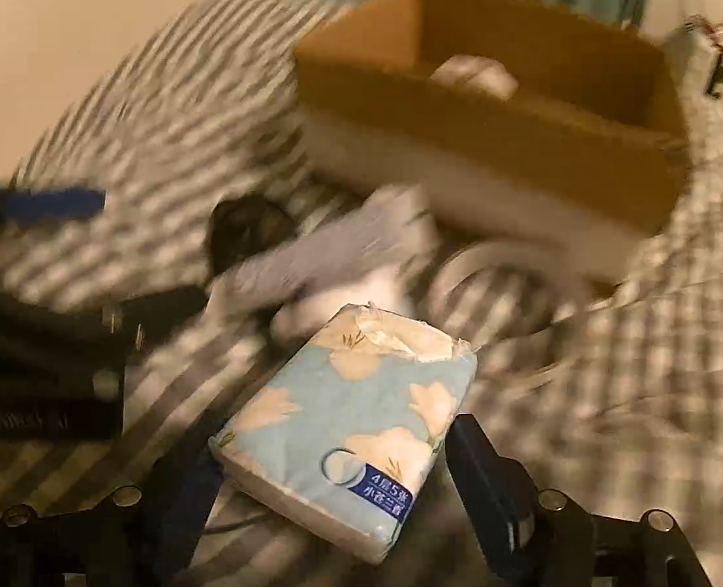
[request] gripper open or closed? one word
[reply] Open
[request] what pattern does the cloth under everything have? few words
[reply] Grey and white checks
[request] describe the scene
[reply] A light-blue tissue pack with pale flowers sits between two black gripper fingers, above a checked cloth. Behind it are a blurry white and grey item, a pale ring-shaped object and an open cardboard box with something whitish inside. More dark equipment is visible at the left edge, and the background is motion-blurred.
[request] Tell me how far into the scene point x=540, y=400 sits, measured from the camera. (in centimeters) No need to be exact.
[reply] 17
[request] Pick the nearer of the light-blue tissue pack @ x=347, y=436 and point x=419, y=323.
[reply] light-blue tissue pack @ x=347, y=436
